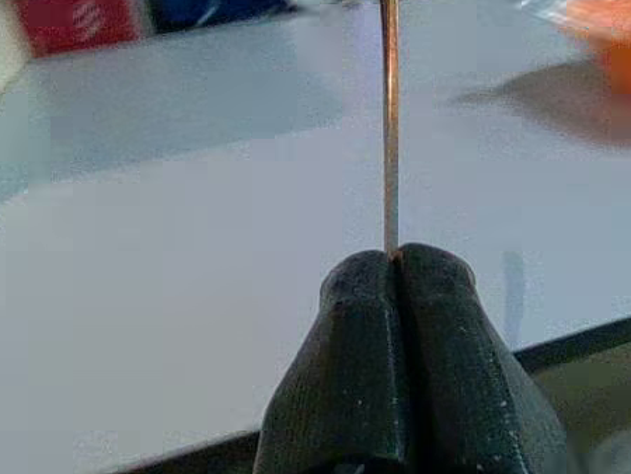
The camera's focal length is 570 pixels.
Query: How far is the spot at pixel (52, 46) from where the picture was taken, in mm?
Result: 779 millimetres
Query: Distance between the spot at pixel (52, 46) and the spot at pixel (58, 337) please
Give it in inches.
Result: 25.6 inches
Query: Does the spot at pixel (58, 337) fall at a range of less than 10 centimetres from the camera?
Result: no
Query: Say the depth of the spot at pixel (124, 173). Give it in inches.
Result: 15.6 inches
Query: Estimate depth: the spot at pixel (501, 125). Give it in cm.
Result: 39.1 centimetres
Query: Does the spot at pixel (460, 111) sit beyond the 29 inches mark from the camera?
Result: no
